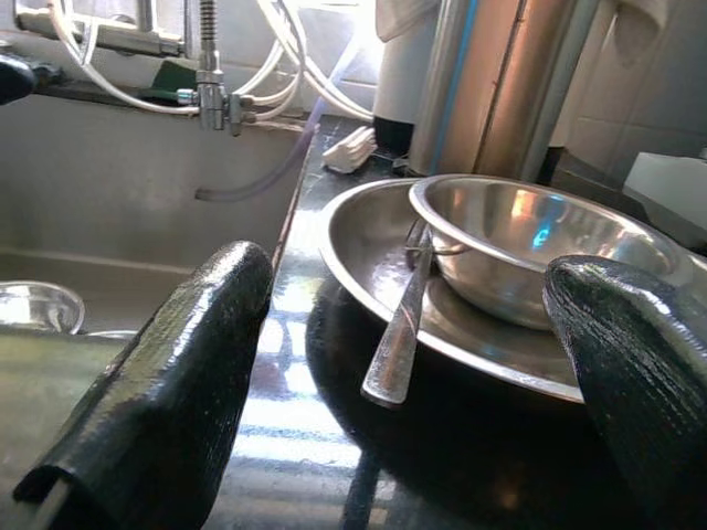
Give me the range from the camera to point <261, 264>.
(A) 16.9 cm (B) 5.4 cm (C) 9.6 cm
(C) 9.6 cm
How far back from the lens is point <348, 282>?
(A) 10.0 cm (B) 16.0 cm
(B) 16.0 cm
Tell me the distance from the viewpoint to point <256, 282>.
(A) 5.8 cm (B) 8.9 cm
(B) 8.9 cm
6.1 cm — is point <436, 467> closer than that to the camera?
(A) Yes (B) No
(B) No
